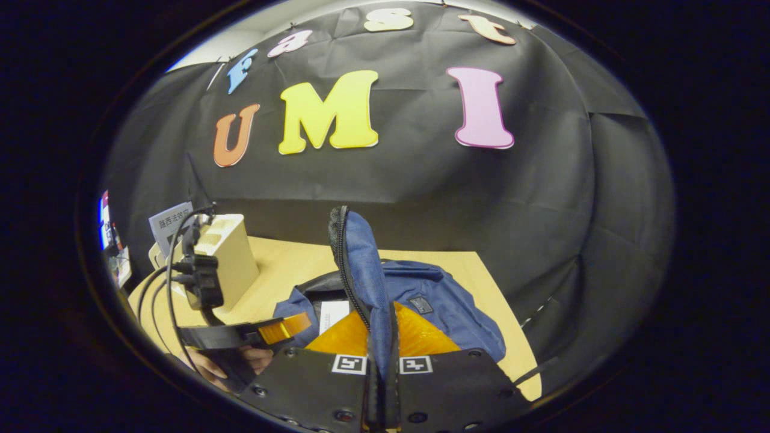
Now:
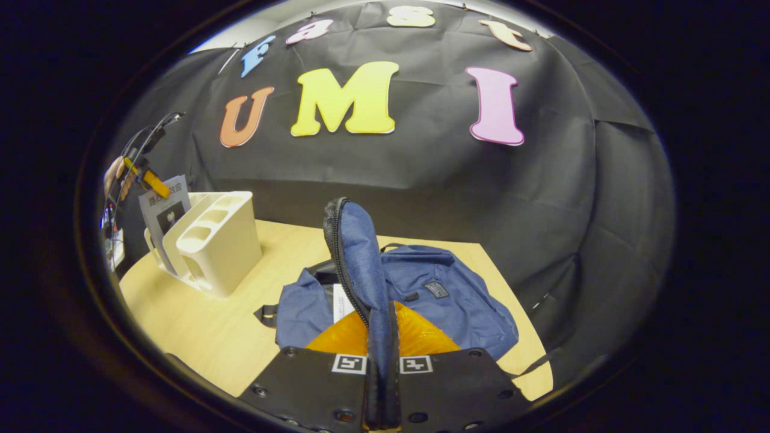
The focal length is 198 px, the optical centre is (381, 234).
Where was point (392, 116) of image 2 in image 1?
[375, 128]
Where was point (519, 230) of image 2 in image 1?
[515, 236]
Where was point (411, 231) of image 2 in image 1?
[403, 244]
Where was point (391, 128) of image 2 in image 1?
[374, 141]
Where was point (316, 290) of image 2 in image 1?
[305, 307]
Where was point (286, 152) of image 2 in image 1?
[276, 170]
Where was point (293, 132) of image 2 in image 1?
[281, 150]
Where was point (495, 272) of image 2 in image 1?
[490, 281]
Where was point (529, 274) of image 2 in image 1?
[528, 280]
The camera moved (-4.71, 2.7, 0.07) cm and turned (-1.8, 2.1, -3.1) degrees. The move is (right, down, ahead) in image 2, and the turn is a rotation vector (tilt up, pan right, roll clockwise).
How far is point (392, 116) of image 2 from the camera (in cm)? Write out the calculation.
Match in image 1: (375, 128)
Lens distortion: too large to triangulate
Depth ≈ 47.2 cm
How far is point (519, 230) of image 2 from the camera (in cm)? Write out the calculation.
Match in image 1: (515, 236)
Lens distortion: too large to triangulate
Depth ≈ 52.7 cm
